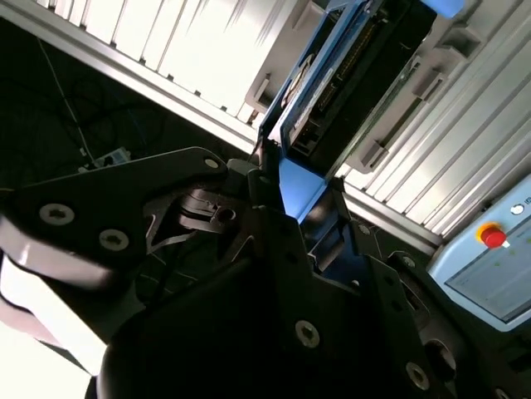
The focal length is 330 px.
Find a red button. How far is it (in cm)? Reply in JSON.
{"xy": [495, 237], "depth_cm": 46.8}
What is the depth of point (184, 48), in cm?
41.2
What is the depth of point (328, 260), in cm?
12.0
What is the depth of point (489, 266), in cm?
52.2
